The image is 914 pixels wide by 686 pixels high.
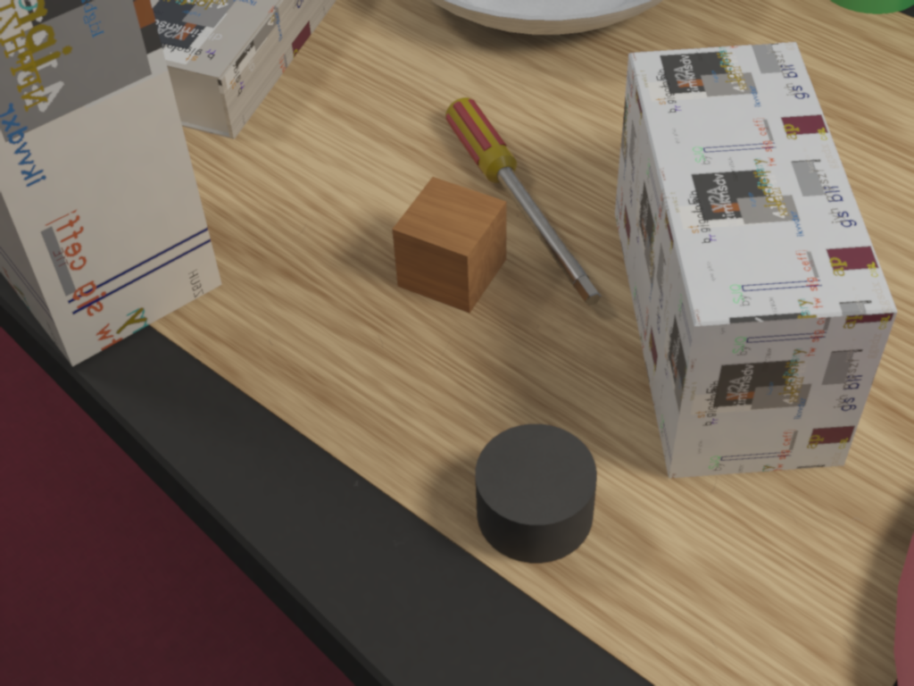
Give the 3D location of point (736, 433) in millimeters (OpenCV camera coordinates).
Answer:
(92, 30, 426)

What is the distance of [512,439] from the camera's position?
16.83 inches

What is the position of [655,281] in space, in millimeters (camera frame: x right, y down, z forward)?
(67, -21, 442)

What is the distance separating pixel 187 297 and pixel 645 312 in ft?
0.572

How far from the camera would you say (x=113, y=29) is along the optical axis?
0.405 m

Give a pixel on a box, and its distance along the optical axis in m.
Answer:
(745,262), 0.397 m

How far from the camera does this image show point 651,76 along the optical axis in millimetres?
455

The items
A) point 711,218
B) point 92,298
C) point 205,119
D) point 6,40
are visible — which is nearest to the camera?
point 6,40

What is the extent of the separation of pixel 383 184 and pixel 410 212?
6.0 centimetres

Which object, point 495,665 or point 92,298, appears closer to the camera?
point 495,665

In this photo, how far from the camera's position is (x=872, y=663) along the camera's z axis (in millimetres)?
399

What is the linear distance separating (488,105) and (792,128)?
6.75 inches

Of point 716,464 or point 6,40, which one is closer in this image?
point 6,40

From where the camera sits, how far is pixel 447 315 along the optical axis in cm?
49.5

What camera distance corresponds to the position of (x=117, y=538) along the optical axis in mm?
1530

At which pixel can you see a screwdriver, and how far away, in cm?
[502,171], 52.9 cm

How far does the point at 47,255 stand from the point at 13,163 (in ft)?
0.135

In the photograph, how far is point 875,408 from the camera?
1.511 ft

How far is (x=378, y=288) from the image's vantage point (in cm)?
50.5
